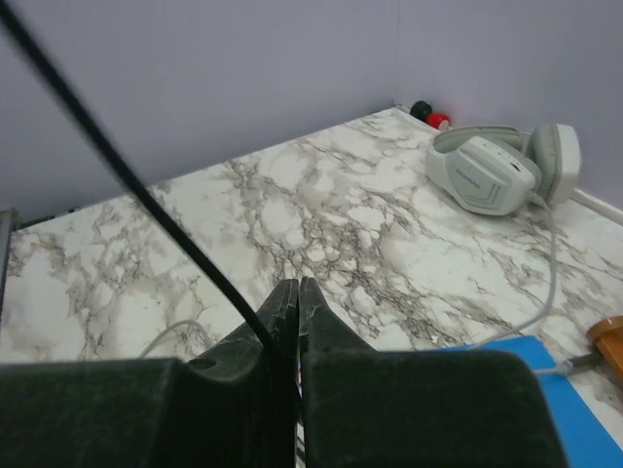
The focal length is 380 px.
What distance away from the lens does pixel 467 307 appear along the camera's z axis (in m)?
0.397

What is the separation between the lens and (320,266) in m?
0.459

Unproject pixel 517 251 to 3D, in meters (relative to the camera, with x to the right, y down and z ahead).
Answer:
(0.242, 0.017, 0.453)

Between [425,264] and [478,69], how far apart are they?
37.3 cm

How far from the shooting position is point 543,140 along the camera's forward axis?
471 millimetres

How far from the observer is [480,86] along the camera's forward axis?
624mm

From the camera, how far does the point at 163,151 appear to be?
662 millimetres

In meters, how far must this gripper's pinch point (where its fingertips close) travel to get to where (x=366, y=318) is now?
0.264

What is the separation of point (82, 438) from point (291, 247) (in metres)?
0.460

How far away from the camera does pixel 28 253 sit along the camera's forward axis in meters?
0.522

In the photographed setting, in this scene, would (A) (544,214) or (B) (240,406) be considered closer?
(B) (240,406)

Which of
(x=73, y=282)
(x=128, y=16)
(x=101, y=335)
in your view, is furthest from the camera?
(x=128, y=16)

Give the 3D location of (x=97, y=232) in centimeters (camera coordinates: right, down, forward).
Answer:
(-31.2, -0.6, 54.6)

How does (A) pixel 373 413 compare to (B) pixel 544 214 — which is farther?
(B) pixel 544 214

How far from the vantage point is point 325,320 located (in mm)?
97

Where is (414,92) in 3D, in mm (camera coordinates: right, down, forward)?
(203, -294, 773)

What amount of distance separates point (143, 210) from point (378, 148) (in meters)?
0.396

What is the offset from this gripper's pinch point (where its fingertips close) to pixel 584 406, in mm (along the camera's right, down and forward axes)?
(224, 117, 156)

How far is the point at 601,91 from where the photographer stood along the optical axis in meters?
0.466

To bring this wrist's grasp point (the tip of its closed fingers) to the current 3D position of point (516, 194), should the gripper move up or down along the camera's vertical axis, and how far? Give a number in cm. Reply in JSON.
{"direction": "up", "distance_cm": 6.9}

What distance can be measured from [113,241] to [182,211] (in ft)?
0.337

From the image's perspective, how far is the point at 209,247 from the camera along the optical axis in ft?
1.646

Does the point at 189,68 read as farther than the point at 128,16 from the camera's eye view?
Yes

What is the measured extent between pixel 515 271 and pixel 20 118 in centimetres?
69.3

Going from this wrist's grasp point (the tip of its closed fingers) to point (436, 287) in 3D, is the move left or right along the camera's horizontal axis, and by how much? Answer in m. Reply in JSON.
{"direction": "right", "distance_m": 0.141}

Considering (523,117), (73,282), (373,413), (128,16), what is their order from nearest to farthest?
(373,413), (73,282), (128,16), (523,117)

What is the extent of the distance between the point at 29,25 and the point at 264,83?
1.112 feet
